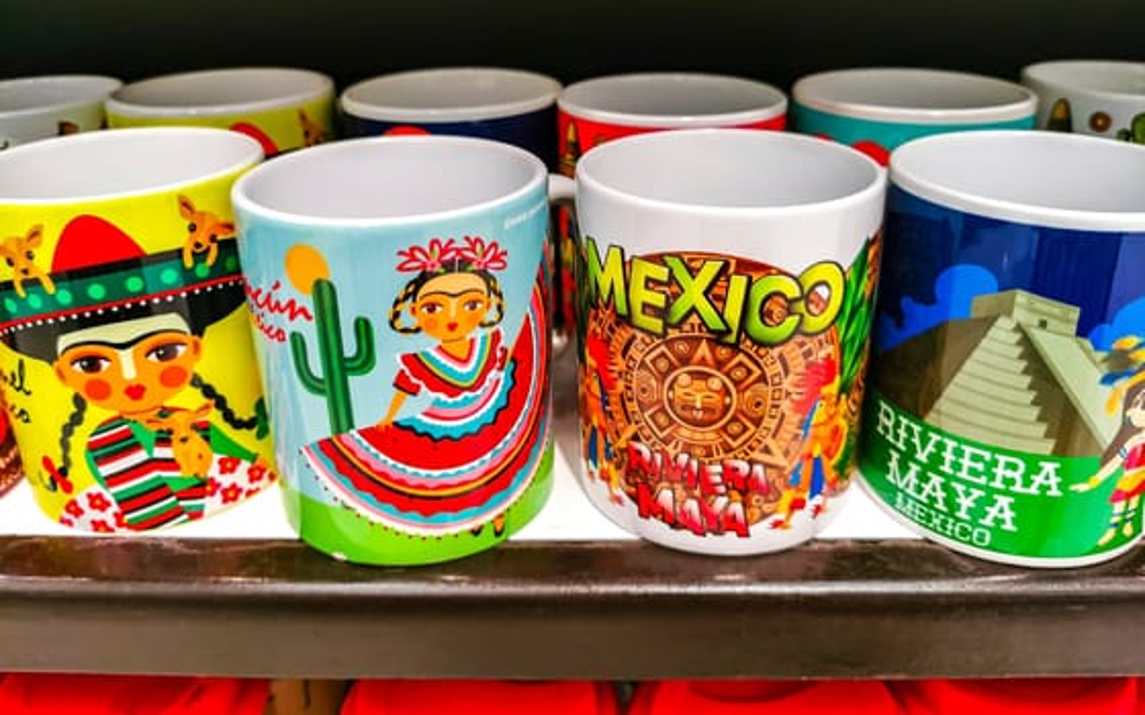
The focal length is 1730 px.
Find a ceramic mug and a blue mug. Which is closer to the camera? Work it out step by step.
Ceramic mug: pixel (403, 342), depth ≈ 46.0 cm
Blue mug: pixel (456, 107), depth ≈ 61.6 cm
Comparison: 46.0 < 61.6
Closer: ceramic mug
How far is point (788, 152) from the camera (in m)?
0.52
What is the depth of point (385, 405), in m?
0.47
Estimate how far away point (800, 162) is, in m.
0.51
